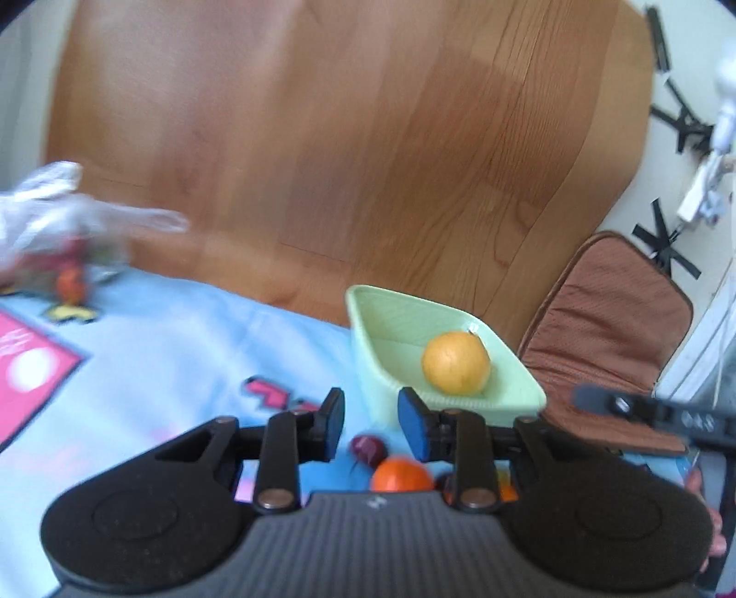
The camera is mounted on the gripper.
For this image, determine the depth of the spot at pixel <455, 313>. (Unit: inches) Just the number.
15.0
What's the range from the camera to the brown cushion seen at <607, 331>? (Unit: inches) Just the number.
16.7
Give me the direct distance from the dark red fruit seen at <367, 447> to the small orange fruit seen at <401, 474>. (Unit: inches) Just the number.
1.3
